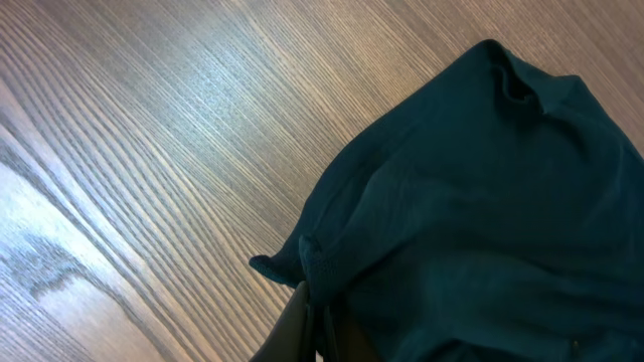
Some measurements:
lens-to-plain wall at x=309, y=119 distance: not in this picture
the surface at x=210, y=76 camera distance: 281 mm
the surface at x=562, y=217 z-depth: 307 mm
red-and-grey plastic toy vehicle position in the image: no red-and-grey plastic toy vehicle in view
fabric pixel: x=483, y=201
